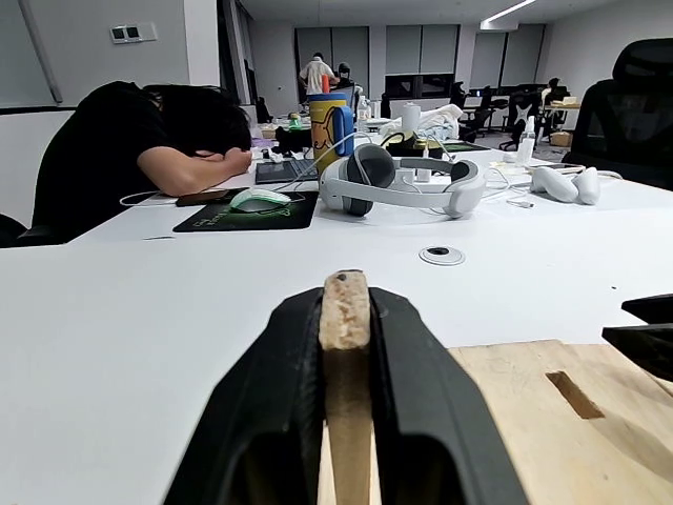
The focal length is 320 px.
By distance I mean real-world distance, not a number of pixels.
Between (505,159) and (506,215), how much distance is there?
492 mm

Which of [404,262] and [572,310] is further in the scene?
[404,262]

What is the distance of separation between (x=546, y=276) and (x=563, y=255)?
65 mm

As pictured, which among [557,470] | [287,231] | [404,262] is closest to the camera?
[557,470]

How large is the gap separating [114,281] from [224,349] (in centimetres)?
19.4

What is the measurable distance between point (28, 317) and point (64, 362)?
9.9cm

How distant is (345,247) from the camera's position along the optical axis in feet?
1.354

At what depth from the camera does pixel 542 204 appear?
53.7cm

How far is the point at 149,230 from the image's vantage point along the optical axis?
49.3 centimetres

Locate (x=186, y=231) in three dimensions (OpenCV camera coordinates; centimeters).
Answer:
(-23.9, -6.7, 48.6)

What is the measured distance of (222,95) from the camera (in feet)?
3.218

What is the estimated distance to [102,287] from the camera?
1.116ft

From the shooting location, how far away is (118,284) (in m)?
0.347

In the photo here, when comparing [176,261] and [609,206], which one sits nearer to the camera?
[176,261]

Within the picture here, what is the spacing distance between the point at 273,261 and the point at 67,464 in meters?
0.254

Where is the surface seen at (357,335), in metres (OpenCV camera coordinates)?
(0.003, 0.014, 0.075)

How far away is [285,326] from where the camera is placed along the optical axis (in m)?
0.074

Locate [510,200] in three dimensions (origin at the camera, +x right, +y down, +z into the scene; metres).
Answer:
(0.297, -0.135, 0.567)

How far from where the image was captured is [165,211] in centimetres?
58.0

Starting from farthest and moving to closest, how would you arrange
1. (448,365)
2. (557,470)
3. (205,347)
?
(205,347) > (557,470) > (448,365)

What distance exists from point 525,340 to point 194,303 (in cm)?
29.5

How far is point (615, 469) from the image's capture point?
5.55 inches

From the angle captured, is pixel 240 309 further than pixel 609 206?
No
